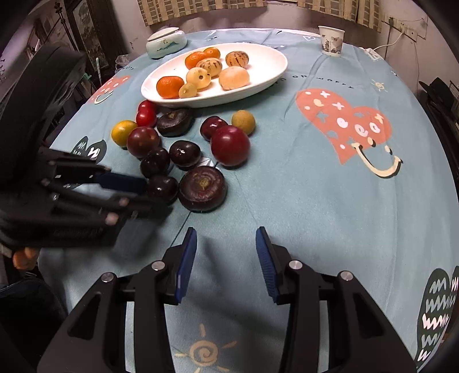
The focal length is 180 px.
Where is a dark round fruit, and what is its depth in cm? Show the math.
Location: (203, 185)
Opposite edges: (178, 189), (226, 189)
Span in the image = 226 − 178 = 48 px
Physical span ≈ 4.2 cm
Distance = focal length × physical span ÷ span in the image = 180 × 4.2 ÷ 48 = 15.8 cm
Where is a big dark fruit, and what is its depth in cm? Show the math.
Location: (184, 153)
Opposite edges: (169, 154), (201, 154)
Span in the image = 201 − 169 = 32 px
Physical span ≈ 3.2 cm
Distance = focal length × physical span ÷ span in the image = 180 × 3.2 ÷ 32 = 18.0 cm
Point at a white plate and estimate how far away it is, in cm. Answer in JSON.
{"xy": [266, 65], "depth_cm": 25.4}
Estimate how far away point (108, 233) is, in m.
0.080
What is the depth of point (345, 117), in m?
0.184
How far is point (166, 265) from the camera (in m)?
0.077
